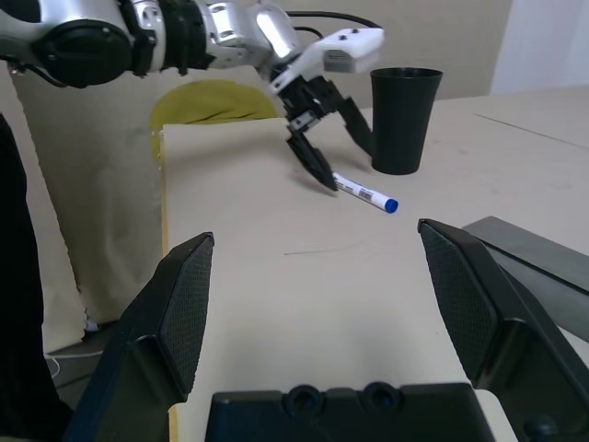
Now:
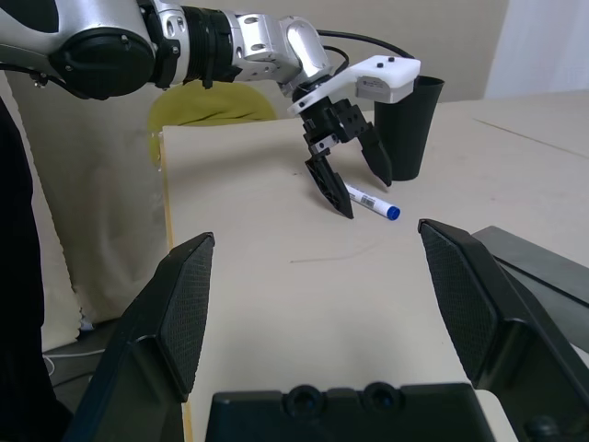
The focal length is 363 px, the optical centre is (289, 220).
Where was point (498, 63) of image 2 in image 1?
[502, 60]
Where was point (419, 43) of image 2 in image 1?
[421, 41]
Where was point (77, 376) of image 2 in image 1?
[82, 376]
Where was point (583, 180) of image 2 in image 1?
[587, 172]
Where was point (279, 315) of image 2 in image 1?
[272, 305]
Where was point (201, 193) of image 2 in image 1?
[198, 188]
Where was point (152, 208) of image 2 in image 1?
[155, 209]
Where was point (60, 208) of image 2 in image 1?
[64, 209]
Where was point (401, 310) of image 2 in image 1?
[396, 301]
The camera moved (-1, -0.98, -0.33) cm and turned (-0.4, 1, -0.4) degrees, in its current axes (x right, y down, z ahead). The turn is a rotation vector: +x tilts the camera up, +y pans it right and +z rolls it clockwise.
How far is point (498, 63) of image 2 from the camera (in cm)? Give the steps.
Match in image 1: (502, 60)
Lens distortion: small
With the camera's turn undone = (502, 60) rotated by (0.4, -1, 0.4) degrees = (495, 60)
Shift in x = 495 - 498 = -3 px, too small to triangulate
Estimated depth ~ 132.5 cm
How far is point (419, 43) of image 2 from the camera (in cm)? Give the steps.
Match in image 1: (421, 41)
Lens distortion: small
With the camera's turn undone = (421, 41) rotated by (0.4, -1, 0.4) degrees = (416, 40)
Shift in x = 416 - 419 = -3 px, too small to triangulate
Estimated depth ~ 120.5 cm
